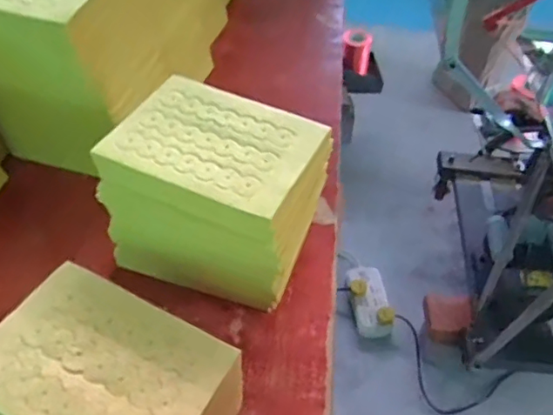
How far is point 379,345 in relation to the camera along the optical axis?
4.709 ft

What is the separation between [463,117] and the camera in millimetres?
2037

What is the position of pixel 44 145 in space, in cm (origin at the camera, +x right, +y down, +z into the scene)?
(-26.2, -7.1, 65.0)

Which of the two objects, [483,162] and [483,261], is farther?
[483,162]

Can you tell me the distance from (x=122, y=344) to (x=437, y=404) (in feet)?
3.759

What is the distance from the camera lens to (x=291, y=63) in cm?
81.2

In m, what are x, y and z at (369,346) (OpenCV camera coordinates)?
(0.240, 0.357, 1.440)

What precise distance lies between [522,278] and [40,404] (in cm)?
107.8

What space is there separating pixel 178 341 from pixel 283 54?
527 mm

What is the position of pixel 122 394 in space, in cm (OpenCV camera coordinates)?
(-10.2, 12.4, 38.6)

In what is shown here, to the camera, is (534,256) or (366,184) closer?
(534,256)

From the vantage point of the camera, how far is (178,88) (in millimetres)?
505

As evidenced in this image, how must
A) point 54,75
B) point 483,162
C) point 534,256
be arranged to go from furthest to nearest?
point 483,162, point 534,256, point 54,75

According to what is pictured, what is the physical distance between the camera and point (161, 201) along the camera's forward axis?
1.477 ft

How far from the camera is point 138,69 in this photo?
1.830 feet

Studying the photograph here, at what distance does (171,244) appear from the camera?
49.3 centimetres

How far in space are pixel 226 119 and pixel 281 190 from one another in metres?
0.095

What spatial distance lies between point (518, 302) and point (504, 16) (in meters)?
0.642

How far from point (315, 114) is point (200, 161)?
39.7cm

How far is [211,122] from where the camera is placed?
47.8 cm

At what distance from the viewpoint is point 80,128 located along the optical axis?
0.622m

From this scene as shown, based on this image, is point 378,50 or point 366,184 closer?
point 366,184

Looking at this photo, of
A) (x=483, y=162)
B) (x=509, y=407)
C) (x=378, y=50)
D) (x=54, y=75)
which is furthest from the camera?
(x=378, y=50)
